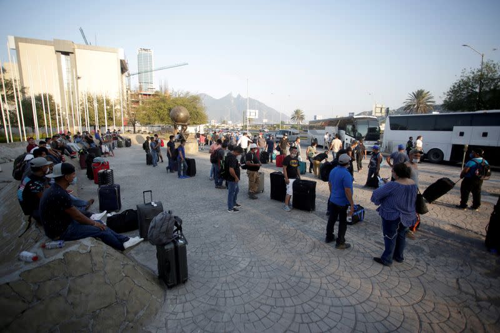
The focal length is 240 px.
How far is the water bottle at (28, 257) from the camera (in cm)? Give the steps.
Endpoints: (19, 254), (38, 259)
Actual size ≈ 22.6 cm
Size in pixels = sqrt((38 - 19)^2 + (259 - 254)^2) = 20 px
Depth = focal length * actual size / size in pixels = 240 * 22.6 / 20 = 271.2 cm
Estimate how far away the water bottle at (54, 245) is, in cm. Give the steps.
Endpoints: (41, 245), (64, 243)
Actual size ≈ 29.0 cm
Size in pixels = sqrt((64 - 41)^2 + (245 - 243)^2) = 23 px
Depth = focal length * actual size / size in pixels = 240 * 29.0 / 23 = 302.6 cm
